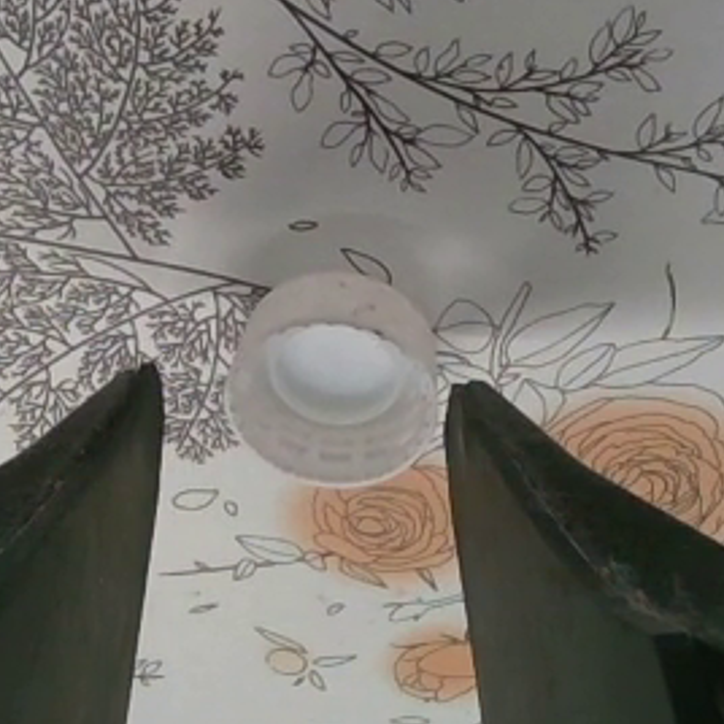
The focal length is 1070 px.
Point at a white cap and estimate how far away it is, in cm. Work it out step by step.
Location: (333, 376)
Endpoints: (332, 274), (332, 484)
Span in pixels = 484 - 274 = 210 px
Actual span ≈ 3.1 cm
Depth = focal length × actual span / span in pixels = 1070 × 3.1 / 210 = 15.8 cm
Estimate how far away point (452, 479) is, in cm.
13.9
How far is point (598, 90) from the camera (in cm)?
13.8
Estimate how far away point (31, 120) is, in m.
0.150
